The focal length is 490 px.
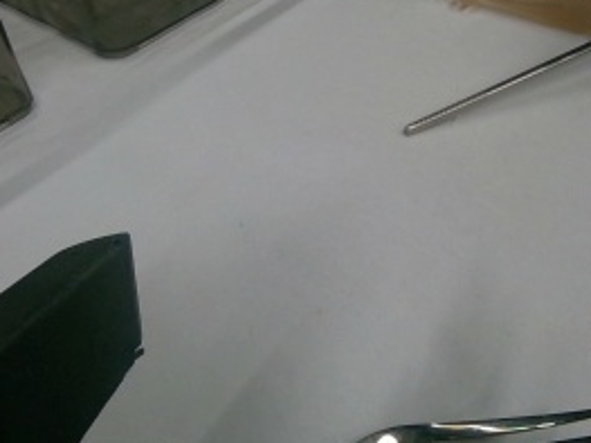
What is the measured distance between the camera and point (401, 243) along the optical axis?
15.7cm

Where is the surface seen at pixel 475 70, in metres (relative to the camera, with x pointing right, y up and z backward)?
(0.084, 0.071, -0.222)

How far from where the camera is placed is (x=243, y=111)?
0.195 meters

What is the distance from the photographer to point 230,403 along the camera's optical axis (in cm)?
12.4

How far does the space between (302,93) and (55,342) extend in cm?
15.8

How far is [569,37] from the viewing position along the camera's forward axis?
0.246 metres

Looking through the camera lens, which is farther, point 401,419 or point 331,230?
point 331,230

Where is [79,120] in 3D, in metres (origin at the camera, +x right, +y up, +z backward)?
(-0.081, 0.038, -0.188)

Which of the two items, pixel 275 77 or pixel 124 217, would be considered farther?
pixel 275 77

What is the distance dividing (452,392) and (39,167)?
151mm

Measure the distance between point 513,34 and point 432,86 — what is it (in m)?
0.071

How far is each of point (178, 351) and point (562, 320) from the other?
0.112m

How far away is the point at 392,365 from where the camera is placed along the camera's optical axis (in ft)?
0.431

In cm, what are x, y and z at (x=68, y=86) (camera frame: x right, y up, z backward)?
(-9.1, 5.4, -20.0)

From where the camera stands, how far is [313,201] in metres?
0.167

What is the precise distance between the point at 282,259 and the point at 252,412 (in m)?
0.047

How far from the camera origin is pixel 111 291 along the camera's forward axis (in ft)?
0.257

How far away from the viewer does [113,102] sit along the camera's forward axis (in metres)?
0.195

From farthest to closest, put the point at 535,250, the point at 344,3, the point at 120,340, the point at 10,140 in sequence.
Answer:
the point at 344,3 → the point at 10,140 → the point at 535,250 → the point at 120,340

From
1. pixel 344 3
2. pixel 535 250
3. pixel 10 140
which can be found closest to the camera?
pixel 535 250

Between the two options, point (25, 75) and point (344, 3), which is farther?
point (344, 3)

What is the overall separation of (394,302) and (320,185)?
0.167 feet

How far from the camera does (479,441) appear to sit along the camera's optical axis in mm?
119
